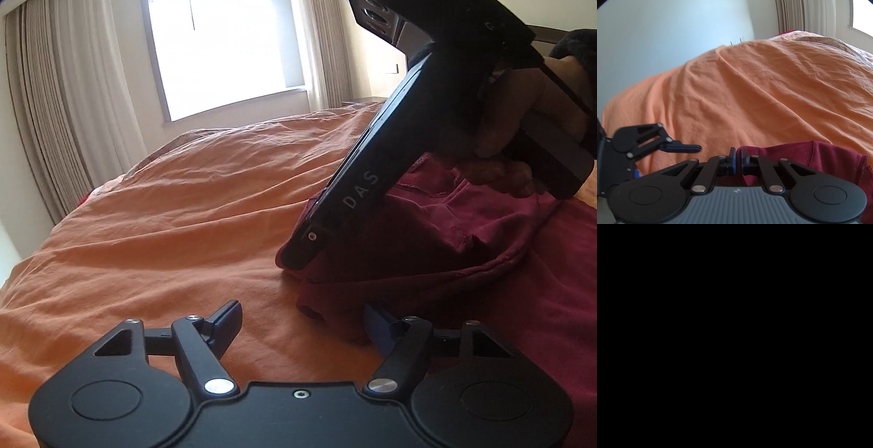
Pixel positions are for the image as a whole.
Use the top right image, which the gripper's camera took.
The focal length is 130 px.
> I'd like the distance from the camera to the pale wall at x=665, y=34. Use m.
Around 1.091 m
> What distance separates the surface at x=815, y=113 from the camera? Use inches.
Around 8.9 in
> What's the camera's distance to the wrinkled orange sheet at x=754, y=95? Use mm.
Around 280 mm
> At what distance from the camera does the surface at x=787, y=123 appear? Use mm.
Around 232 mm
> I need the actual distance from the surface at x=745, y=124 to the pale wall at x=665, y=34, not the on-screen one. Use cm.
Around 142.2 cm
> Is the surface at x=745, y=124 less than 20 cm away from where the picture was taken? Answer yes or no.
No
